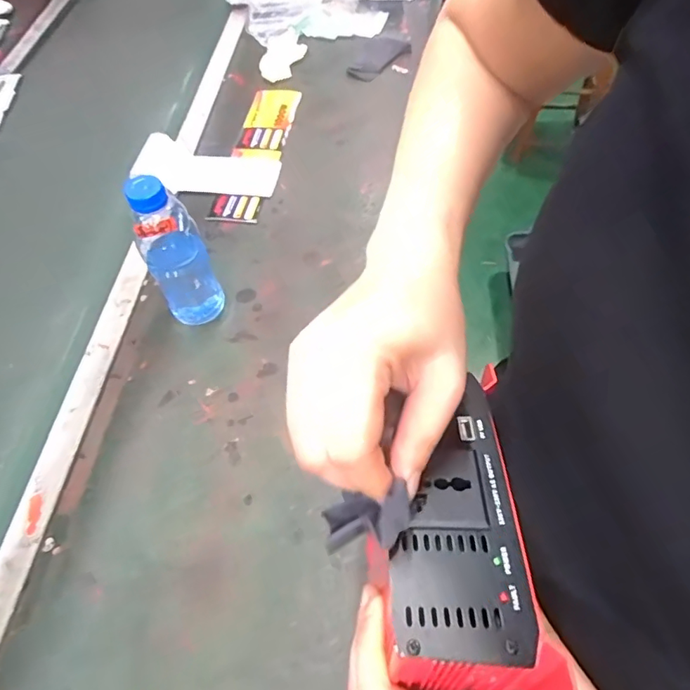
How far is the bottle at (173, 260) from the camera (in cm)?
61.0
